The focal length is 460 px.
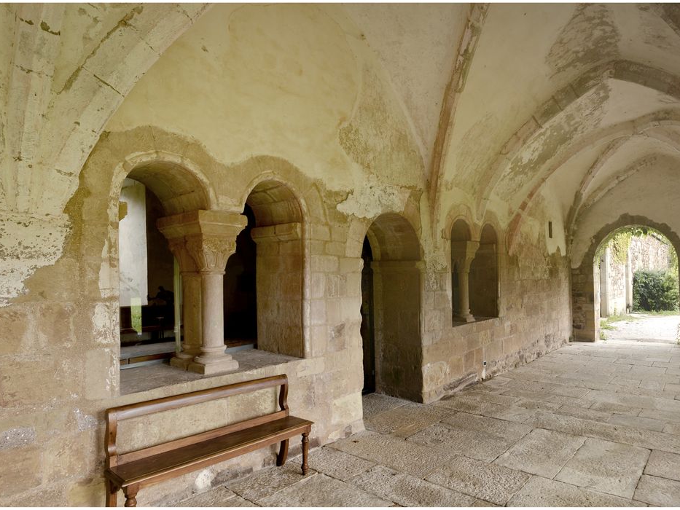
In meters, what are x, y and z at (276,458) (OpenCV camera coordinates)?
(-0.44, 1.40, 3.16)

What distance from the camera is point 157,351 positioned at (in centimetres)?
355

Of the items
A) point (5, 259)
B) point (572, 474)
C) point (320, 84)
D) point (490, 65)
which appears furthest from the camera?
point (490, 65)

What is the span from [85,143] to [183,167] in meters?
0.59

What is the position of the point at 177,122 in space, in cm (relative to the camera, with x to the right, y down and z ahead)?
(-97, -79, 271)

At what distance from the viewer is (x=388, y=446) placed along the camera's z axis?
138 inches

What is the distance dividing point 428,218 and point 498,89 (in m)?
1.47

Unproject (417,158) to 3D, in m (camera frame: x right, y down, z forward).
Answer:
(0.79, -0.99, 4.74)

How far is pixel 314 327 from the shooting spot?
3513 mm

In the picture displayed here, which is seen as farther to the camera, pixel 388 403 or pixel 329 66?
pixel 388 403

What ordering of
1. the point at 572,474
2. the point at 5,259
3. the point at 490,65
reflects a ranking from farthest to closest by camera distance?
the point at 490,65 > the point at 572,474 > the point at 5,259

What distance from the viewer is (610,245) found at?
1607cm

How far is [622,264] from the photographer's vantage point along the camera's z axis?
17.3 m

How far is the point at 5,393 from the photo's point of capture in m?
2.03

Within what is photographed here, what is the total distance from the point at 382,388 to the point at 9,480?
11.8 feet

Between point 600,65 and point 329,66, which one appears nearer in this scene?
point 329,66

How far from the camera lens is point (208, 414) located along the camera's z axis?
277 centimetres

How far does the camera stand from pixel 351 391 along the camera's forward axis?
12.6ft

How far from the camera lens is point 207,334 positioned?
298cm

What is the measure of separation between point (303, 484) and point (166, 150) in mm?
2191

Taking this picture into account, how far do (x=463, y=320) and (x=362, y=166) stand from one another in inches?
106

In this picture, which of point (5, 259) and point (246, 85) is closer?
point (5, 259)

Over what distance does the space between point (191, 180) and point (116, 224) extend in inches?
22.9
